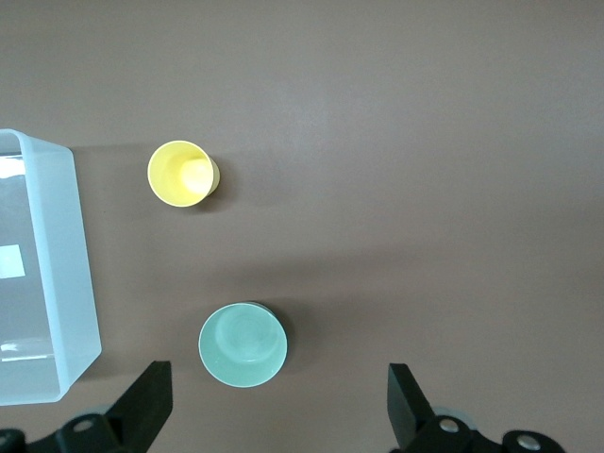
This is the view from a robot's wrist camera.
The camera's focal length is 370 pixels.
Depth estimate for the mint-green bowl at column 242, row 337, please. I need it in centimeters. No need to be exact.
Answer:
It's about 54cm away.
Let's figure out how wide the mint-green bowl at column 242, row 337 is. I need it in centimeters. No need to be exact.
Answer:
12cm or so.
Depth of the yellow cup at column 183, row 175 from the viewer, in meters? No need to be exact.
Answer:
Approximately 0.50m.
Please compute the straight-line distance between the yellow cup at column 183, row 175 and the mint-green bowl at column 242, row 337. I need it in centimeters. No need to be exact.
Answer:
Around 25cm, point to point.
